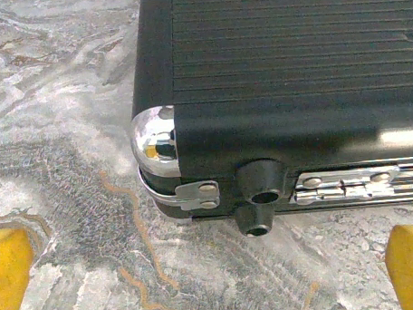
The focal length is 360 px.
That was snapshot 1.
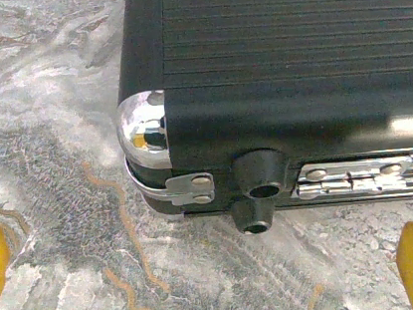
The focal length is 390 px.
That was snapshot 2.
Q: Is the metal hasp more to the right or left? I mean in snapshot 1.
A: right
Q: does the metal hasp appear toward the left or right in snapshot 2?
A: right
